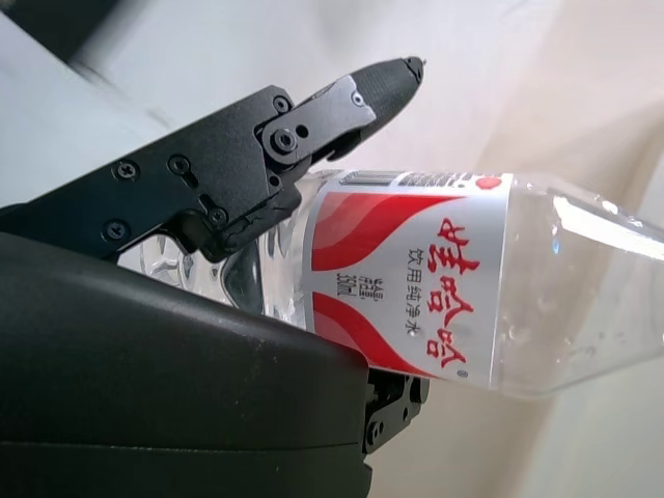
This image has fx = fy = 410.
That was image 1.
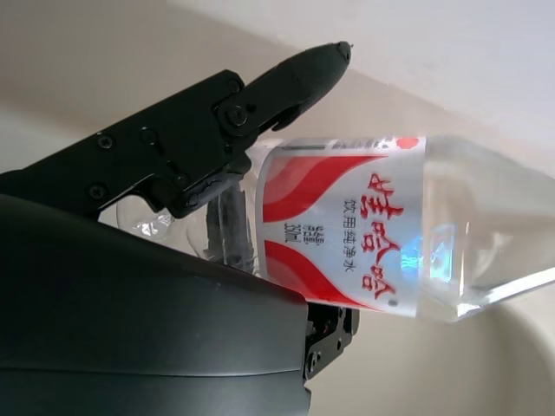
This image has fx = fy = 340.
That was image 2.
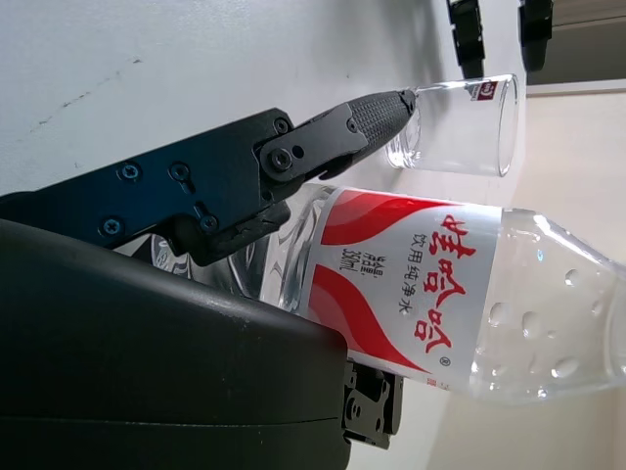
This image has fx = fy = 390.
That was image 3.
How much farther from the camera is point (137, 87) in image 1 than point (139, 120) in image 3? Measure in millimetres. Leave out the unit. 24
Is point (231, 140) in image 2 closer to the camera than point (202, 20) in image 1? yes
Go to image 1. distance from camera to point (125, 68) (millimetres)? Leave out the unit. 149
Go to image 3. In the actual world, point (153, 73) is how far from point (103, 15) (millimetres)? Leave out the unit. 21
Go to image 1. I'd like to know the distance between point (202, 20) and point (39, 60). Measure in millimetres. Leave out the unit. 65
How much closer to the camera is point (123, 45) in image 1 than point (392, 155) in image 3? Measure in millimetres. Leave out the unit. 140
